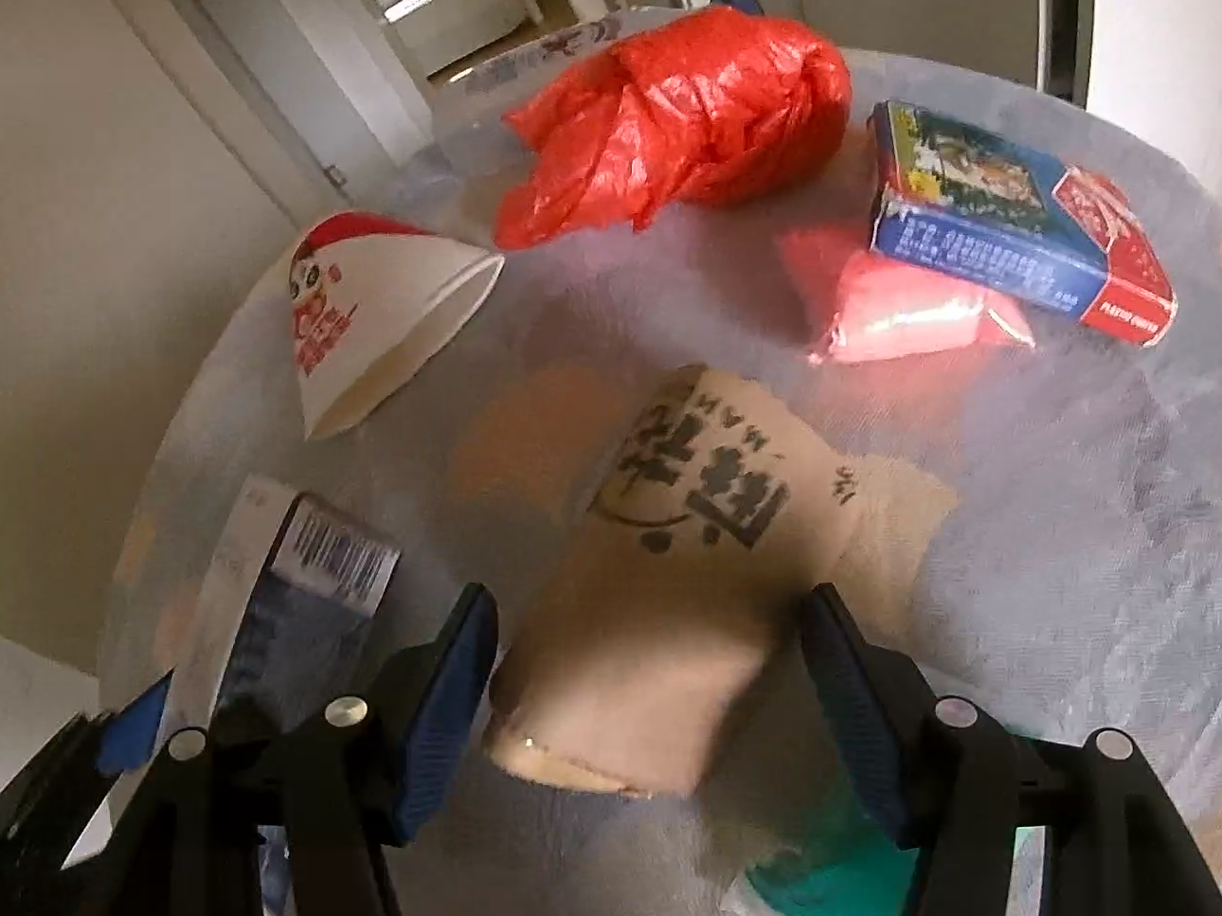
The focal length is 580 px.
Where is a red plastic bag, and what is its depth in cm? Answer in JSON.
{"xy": [694, 120], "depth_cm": 14.8}
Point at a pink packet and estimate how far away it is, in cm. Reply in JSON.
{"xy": [912, 314], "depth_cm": 12.7}
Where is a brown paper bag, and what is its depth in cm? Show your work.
Location: (685, 580)
Endpoints: (572, 543), (769, 655)
Size in pixels = √((769 - 572)² + (655 - 543)²) = 227 px
Actual size ≈ 4.4 cm
Distance from the camera = focal length × actual size / size in pixels = 580 × 4.4 / 227 = 11.2 cm
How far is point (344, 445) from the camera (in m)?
0.199
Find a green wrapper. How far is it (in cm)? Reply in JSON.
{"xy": [822, 888], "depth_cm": 8.4}
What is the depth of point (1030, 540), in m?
0.113
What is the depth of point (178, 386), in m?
0.614
